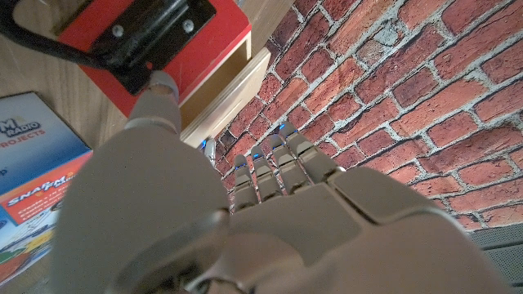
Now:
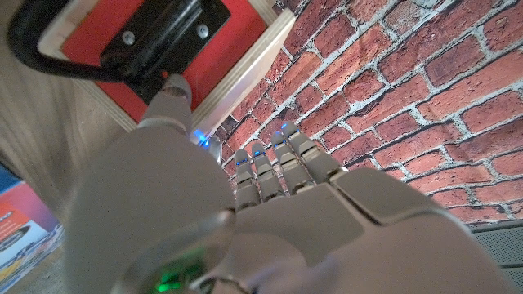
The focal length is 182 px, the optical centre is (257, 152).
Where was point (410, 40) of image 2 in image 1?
[378, 70]
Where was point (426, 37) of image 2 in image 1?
[390, 68]
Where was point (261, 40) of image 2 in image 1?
[248, 67]
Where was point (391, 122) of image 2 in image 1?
[370, 137]
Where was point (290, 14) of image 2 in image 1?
[267, 51]
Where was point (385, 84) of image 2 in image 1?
[362, 105]
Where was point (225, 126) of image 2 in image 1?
[224, 142]
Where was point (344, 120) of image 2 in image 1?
[330, 136]
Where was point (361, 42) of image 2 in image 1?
[340, 71]
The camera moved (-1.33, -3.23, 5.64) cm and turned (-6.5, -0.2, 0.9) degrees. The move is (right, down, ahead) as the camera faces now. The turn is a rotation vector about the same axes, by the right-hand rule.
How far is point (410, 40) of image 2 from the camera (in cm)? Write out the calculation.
Same point in image 1: (378, 70)
Lens distortion: small, but non-square pixels can throw off triangulation
Depth by eye ≈ 38.2 cm
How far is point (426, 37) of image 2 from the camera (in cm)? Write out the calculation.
Same point in image 1: (390, 68)
Lens distortion: small, but non-square pixels can throw off triangulation
Depth by eye ≈ 37.2 cm
